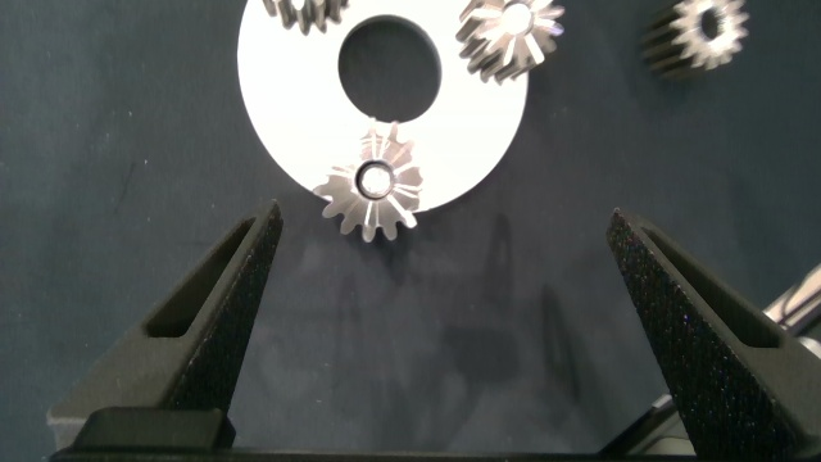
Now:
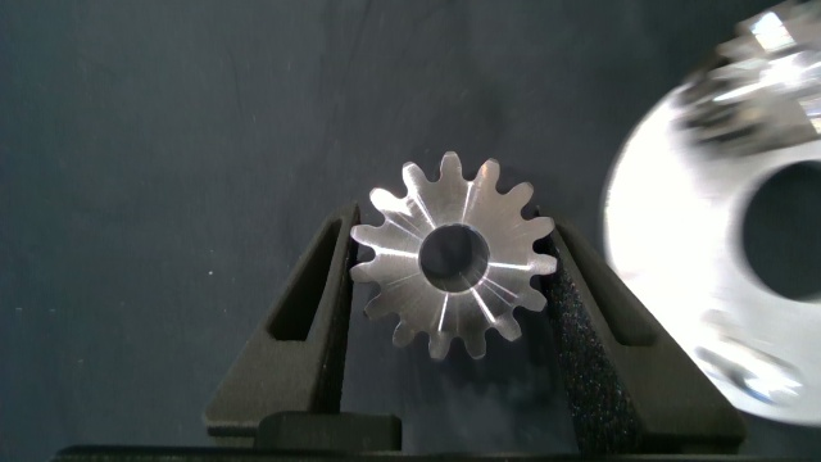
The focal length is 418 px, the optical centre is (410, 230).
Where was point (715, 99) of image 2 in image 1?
out of view
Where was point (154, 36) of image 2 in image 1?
out of view
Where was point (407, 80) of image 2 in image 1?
out of view
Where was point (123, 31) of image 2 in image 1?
out of view
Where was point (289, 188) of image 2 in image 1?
out of view
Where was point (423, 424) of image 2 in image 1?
[140, 306]
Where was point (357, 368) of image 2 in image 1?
[57, 278]
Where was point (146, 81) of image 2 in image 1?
out of view
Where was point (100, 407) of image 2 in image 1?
out of view
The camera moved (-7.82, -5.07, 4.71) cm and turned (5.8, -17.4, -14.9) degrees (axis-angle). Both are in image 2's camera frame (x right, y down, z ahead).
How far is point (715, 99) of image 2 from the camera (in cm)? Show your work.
In image 1: out of view, so can't triangulate
Estimated depth ≈ 13.5 cm
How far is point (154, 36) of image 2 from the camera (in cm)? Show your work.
In image 1: out of view, so can't triangulate
Estimated depth ≈ 18.7 cm
